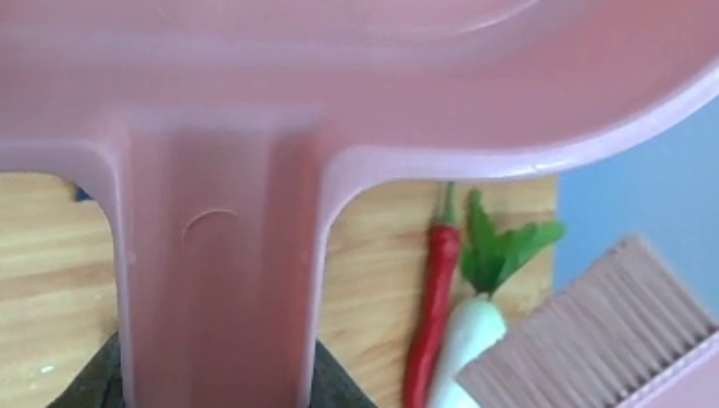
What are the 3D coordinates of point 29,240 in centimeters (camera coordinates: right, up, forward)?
(-19.5, -2.1, 45.9)

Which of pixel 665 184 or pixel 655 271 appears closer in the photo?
pixel 655 271

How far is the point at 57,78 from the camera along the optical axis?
0.342ft

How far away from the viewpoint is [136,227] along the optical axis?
0.097 m

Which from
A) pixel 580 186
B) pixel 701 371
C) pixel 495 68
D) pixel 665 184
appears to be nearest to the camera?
pixel 495 68

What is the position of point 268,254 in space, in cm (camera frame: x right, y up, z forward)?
(-1.1, -0.6, 10.0)

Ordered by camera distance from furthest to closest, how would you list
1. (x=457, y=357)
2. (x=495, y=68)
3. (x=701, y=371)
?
(x=457, y=357) → (x=701, y=371) → (x=495, y=68)

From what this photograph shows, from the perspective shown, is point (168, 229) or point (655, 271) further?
point (655, 271)

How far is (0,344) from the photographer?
0.451m

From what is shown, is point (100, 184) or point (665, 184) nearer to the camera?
point (100, 184)

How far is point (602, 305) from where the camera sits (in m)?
0.430

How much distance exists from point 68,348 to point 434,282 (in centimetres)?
34.5

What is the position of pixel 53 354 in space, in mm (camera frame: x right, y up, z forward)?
(-188, -92, 477)

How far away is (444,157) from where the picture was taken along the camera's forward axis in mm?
99

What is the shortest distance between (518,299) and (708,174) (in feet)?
0.715

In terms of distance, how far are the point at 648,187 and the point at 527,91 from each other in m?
0.839

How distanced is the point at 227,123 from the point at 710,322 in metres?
0.377

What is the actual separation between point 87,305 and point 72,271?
0.025 metres

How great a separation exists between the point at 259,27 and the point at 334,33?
11 mm

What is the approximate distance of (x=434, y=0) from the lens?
4.58 inches

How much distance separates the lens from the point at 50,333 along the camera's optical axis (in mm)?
473

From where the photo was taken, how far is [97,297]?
0.496 meters

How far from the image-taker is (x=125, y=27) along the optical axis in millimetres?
112
